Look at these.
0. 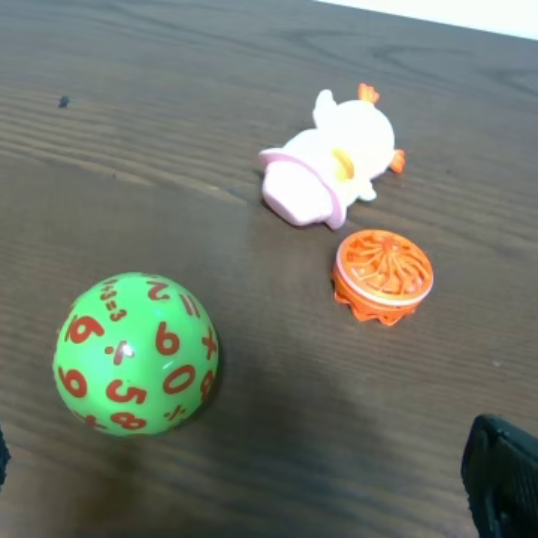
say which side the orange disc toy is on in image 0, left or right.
right
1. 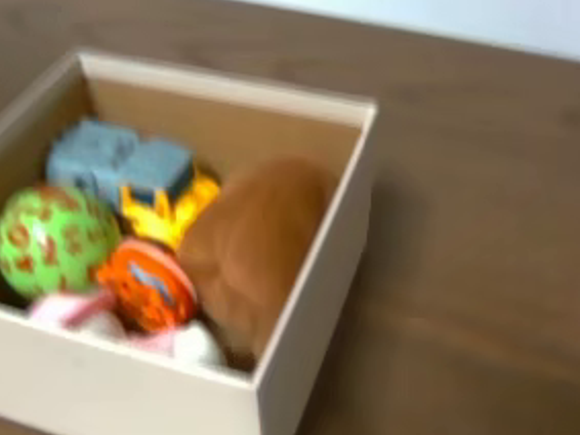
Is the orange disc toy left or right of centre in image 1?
left
